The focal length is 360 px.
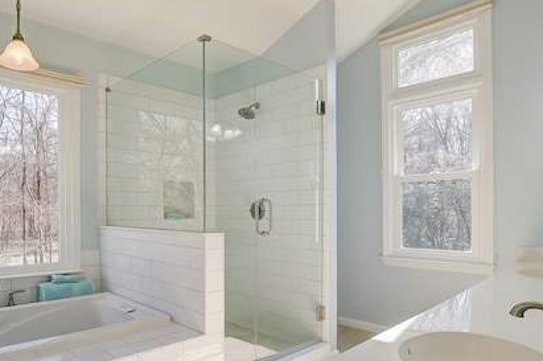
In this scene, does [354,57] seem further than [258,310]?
Yes

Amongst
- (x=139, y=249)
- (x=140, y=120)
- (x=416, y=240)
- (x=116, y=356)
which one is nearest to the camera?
(x=116, y=356)

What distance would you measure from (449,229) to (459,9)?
1732 mm

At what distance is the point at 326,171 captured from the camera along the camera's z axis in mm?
2852

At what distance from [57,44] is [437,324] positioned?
9.79ft

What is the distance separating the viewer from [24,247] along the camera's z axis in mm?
2360

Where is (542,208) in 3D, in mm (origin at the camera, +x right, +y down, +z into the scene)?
(1836, 207, 2775)

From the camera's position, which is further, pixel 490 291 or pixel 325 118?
pixel 325 118

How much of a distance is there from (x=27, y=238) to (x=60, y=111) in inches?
39.8

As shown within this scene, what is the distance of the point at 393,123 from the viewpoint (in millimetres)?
3426

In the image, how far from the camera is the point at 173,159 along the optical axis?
2619 mm

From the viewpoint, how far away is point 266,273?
278 centimetres

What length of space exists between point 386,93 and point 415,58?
348 mm

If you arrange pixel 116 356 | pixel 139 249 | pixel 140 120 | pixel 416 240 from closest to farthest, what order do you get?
pixel 116 356 < pixel 139 249 < pixel 140 120 < pixel 416 240

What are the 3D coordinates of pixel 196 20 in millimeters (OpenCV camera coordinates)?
(-619, -1265, 2840)

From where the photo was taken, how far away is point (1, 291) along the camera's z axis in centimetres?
218

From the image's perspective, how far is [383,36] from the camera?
11.3ft

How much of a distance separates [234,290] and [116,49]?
2.22 meters

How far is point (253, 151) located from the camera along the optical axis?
2.88 meters

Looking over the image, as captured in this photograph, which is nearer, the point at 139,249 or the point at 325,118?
the point at 139,249

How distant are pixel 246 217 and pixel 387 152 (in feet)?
4.93

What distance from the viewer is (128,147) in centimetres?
282

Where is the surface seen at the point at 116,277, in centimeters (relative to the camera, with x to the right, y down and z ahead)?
(-119, 74, 253)
